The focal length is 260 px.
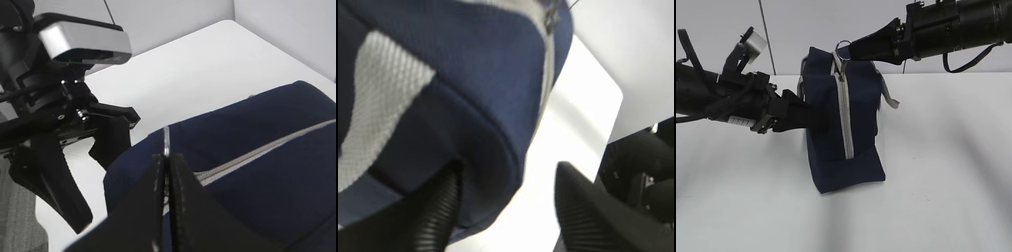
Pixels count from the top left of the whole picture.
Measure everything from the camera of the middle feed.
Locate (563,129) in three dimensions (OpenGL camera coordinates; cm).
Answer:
(9.3, -1.9, -42.1)

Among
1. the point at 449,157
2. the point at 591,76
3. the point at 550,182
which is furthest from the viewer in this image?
the point at 591,76

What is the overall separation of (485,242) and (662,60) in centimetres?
54.5

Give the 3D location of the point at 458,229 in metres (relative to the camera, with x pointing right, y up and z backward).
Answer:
(-0.024, -0.057, -0.132)

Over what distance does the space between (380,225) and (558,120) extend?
0.377 m

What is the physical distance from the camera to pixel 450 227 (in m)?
0.102

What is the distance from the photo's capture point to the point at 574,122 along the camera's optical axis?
1.473 feet

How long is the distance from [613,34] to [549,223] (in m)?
0.466

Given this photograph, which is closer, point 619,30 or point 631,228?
point 631,228

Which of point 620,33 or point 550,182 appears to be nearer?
point 550,182

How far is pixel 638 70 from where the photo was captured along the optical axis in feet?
2.006

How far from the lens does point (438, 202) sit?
3.25 inches

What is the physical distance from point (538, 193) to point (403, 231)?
0.284 meters

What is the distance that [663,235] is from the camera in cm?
6.5

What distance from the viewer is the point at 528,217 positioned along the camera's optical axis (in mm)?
303

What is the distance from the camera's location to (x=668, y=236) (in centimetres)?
6.5

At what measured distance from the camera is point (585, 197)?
3.39 inches
